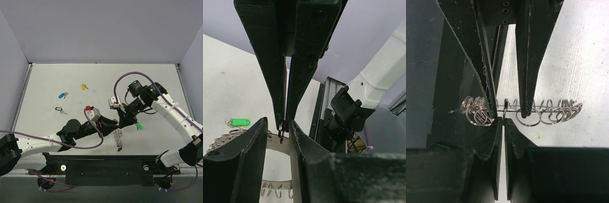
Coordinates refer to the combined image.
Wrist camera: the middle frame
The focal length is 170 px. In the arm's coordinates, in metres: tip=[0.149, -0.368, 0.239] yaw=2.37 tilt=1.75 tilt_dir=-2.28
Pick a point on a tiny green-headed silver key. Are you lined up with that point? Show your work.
Tiny green-headed silver key: at (239, 122)
Spot straight below the gripper: (277, 122)
Error right in the image ≈ -0.048 m
Error up in the image ≈ 0.177 m
Image right, in the arm's axes = (cos(yaw), sin(yaw)) = (cos(2.37), sin(2.37)) = (-0.717, 0.697)
Image up, in the arm's axes = (-sin(yaw), cos(yaw)) = (-0.697, -0.717)
Move = error right × image right + error up × image up = -0.048 × (-0.717, 0.697) + 0.177 × (-0.697, -0.717) = (-0.089, -0.160) m
Goal = tip + move = (0.149, -0.368) + (-0.089, -0.160) = (0.060, -0.528) m
Distance to move = √((-0.089)² + (-0.160)²) = 0.183 m
Lined up (within 0.02 m)? 0.183 ≥ 0.02, so no
